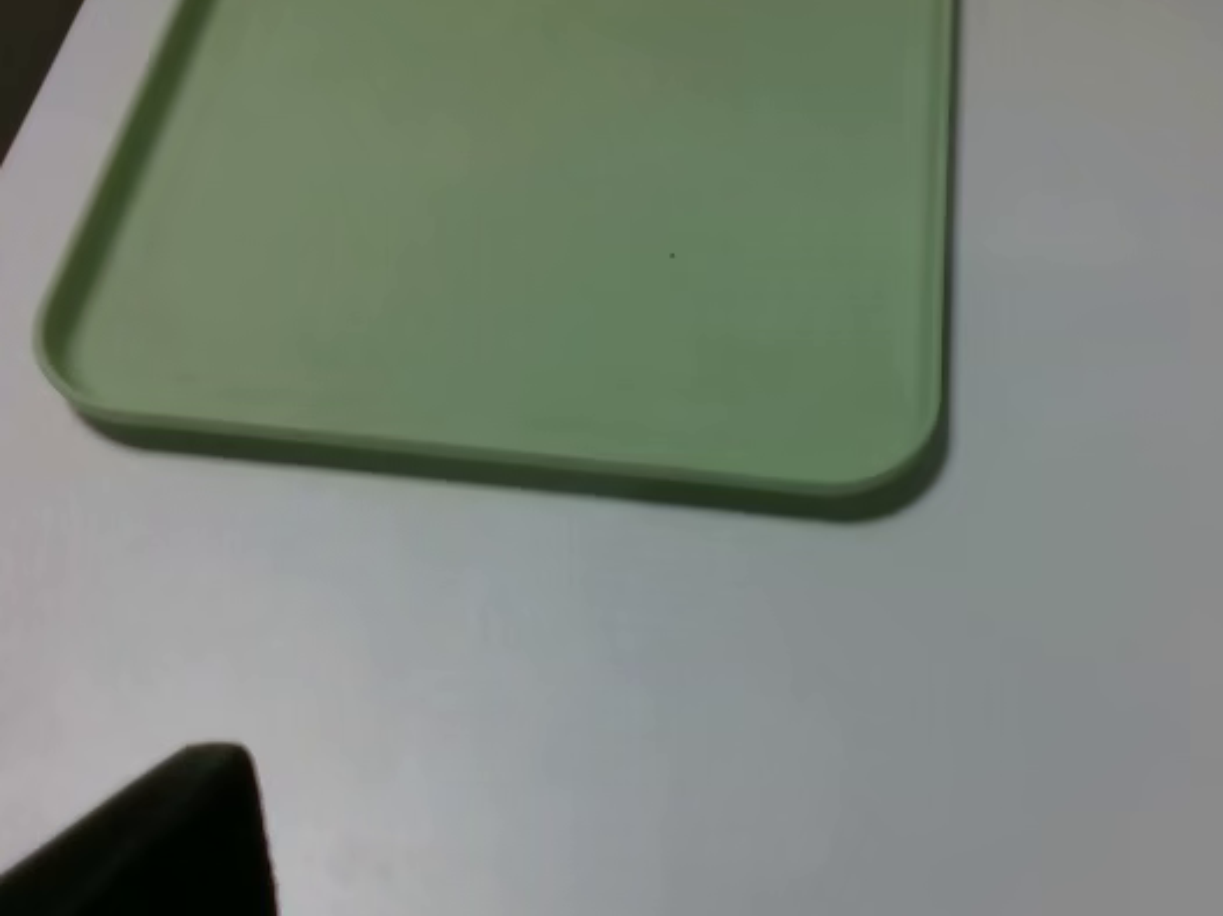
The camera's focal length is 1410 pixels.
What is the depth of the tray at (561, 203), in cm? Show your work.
Actual size ≈ 26.5 cm
Opposite edges: (94, 198), (945, 217)
Size in pixels = sqrt((945 - 94)^2 + (217 - 198)^2) = 851 px
Distance = focal length * actual size / size in pixels = 1410 * 26.5 / 851 = 43.9 cm
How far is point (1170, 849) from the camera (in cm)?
35.7
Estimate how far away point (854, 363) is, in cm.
42.5
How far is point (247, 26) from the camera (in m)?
0.485
